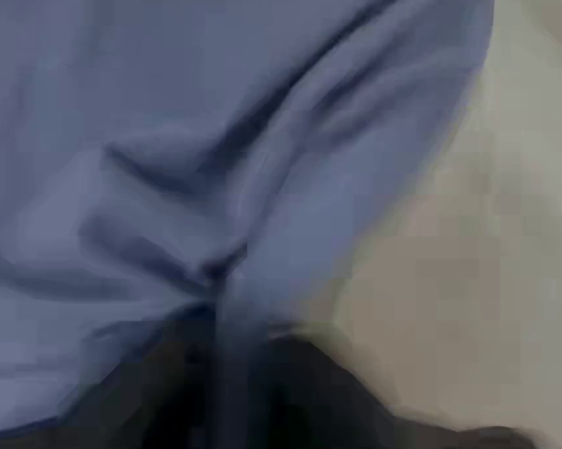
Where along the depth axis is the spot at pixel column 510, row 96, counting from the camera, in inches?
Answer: Approximately 7.7 inches.
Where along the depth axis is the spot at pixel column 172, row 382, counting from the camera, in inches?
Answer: Approximately 3.0 inches.
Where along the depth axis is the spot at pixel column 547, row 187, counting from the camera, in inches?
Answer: Approximately 7.0 inches.
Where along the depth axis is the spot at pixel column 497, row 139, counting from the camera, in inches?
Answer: Approximately 7.3 inches.
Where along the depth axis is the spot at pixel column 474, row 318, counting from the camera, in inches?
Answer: Approximately 6.0 inches.
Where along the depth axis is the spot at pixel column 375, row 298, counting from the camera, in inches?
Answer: Approximately 6.0 inches.
